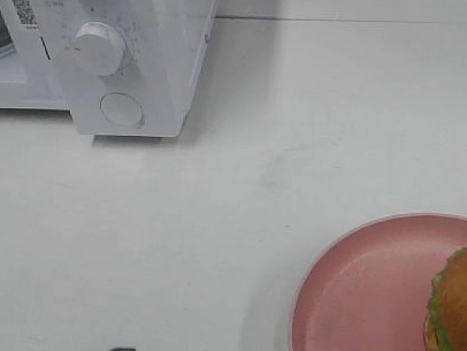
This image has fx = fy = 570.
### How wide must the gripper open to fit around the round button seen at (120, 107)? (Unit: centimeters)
The round button seen at (120, 107): about 3.5 cm.

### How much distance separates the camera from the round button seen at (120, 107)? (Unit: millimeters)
Its depth is about 494 mm.

